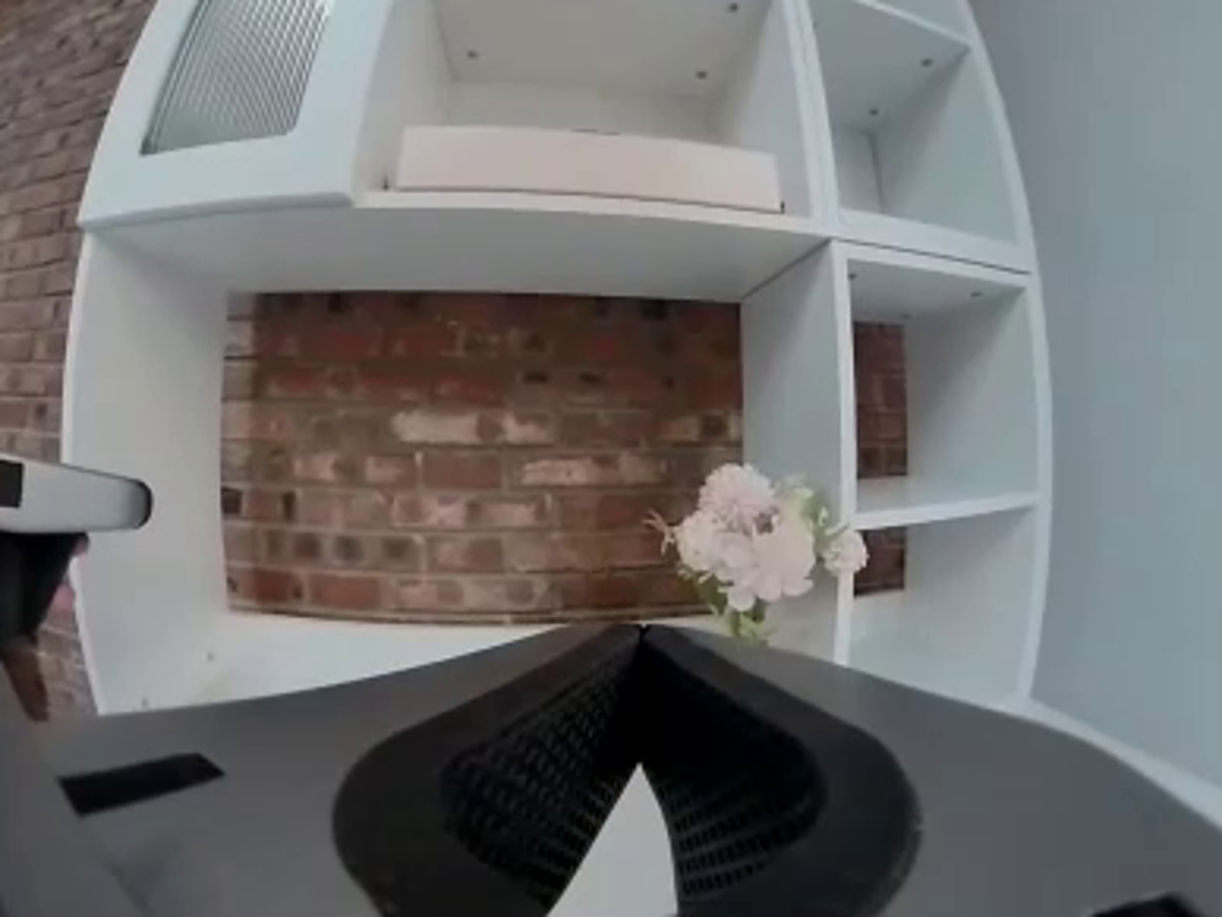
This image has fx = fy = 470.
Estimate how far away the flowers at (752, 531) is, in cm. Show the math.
True size ≈ 11.8 cm
Endpoints: (709, 477), (804, 595)
Size in pixels = √((804 − 709)² + (595 − 477)²) = 151 px
Distance = focal length × true size / size in pixels = 470 × 11.8 / 151 = 36.7 cm
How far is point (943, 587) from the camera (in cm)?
57.3
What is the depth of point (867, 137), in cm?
69.3
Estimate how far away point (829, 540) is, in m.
0.35
